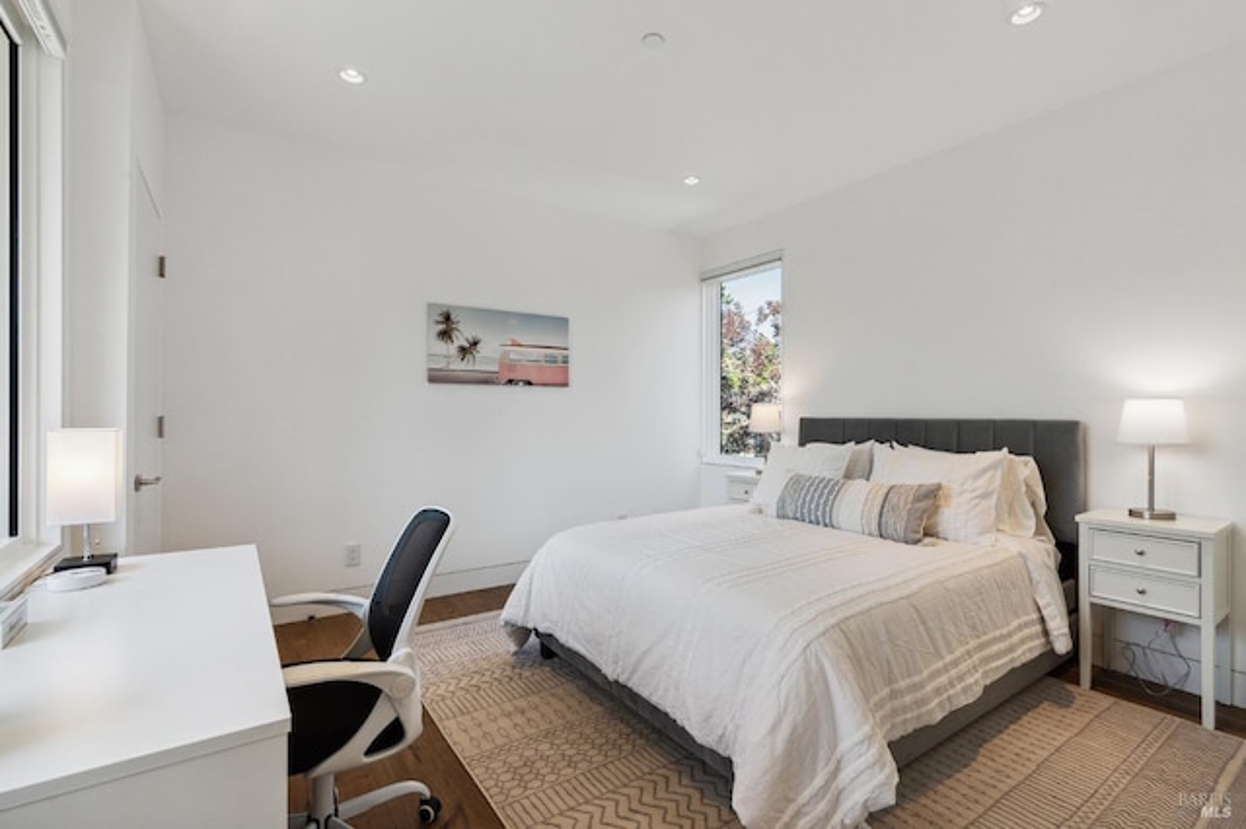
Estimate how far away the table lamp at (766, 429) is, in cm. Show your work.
Endpoints: (766, 402), (766, 457)
Actual span ~ 39.6 cm
Span in the image = 457 - 402 = 55 px
Focal length ~ 590 px
Depth = focal length * actual span / span in the image = 590 * 39.6 / 55 = 424.8 cm
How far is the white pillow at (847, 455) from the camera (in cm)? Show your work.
Endpoints: (804, 446), (874, 445)
Actual span ~ 39.6 cm
Span in the image = sqrt((874 - 804)**2 + (446 - 445)**2) = 70 px
Depth = focal length * actual span / span in the image = 590 * 39.6 / 70 = 333.8 cm
